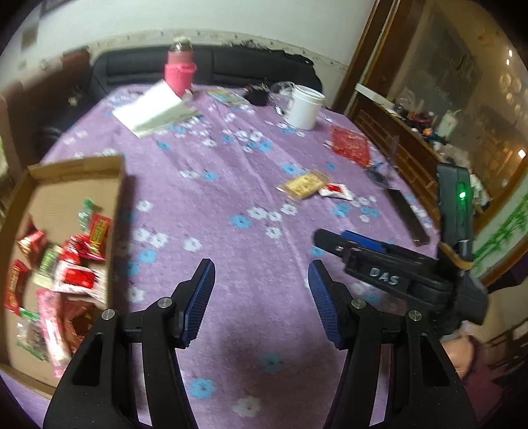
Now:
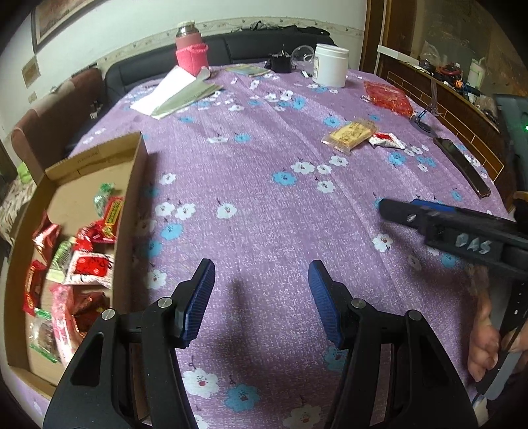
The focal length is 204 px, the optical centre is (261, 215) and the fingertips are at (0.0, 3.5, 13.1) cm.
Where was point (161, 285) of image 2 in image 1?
[139, 300]
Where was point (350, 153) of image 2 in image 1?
[300, 203]
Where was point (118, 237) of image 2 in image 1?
[108, 259]
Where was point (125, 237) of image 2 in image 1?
[110, 256]
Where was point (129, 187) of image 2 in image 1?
[114, 213]
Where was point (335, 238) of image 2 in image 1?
[274, 276]
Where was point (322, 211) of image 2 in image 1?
[267, 253]
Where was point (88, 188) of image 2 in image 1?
[70, 198]
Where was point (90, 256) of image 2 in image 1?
[78, 269]
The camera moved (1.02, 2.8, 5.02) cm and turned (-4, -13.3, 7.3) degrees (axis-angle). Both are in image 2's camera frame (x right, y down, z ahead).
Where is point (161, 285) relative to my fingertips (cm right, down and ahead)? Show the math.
Match in image 1: (139, 300)
Lens distortion: too large to triangulate
Estimated depth ≈ 14.1 cm
Right of the camera ≈ -7.9 cm
Down from the camera ≈ 5.6 cm
Offset = (right, down, depth) − fingertips = (-7.9, 5.6, 14.1) − (0.0, 3.5, 13.1) = (-7.9, 2.1, 1.0) cm
Between the fingers? no
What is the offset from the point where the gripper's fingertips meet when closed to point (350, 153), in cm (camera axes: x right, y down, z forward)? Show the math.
Match in image 1: (300, 203)
Lens distortion: too large to triangulate
Estimated depth ≈ 23.9 cm
Right of the camera ≈ 11.7 cm
Down from the camera ≈ -8.1 cm
Offset = (right, down, depth) − fingertips = (11.7, -8.1, 23.9) − (0.0, 3.5, 13.1) = (11.7, -11.6, 10.8) cm
Between the fingers? no
